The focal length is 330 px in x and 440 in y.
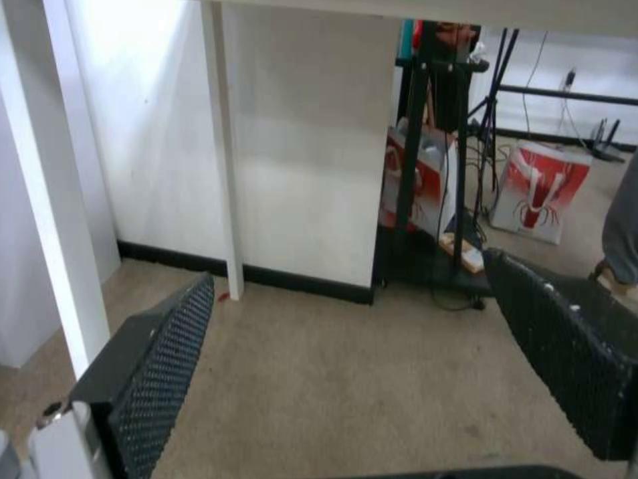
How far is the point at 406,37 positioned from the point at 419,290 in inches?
24.86

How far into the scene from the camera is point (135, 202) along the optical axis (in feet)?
3.570

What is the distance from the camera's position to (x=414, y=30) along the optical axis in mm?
955

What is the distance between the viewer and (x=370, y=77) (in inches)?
32.96

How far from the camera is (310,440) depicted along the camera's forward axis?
728 mm

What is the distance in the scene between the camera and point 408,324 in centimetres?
102.9

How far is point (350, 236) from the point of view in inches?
39.74

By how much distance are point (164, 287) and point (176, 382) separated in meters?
1.095

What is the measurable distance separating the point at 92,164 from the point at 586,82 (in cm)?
328.6

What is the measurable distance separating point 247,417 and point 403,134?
2.804ft

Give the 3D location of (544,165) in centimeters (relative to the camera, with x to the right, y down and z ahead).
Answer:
(97.8, -24.0, 138.6)

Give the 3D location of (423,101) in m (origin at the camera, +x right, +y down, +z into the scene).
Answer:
(0.309, -0.303, 0.950)

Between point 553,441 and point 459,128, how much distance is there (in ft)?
2.184

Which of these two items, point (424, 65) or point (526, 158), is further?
point (526, 158)

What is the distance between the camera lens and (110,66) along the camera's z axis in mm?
930

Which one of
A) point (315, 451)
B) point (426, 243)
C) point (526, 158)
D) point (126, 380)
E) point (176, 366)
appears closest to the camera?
point (126, 380)

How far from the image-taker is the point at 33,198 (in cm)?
39.7

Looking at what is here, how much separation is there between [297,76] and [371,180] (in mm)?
295

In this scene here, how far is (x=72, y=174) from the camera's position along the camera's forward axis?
416 mm

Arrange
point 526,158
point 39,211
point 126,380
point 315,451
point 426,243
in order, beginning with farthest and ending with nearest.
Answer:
1. point 526,158
2. point 426,243
3. point 315,451
4. point 39,211
5. point 126,380

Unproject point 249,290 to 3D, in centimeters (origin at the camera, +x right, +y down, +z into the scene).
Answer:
(-23.3, 13.1, 109.6)

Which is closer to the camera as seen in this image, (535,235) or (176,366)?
(176,366)
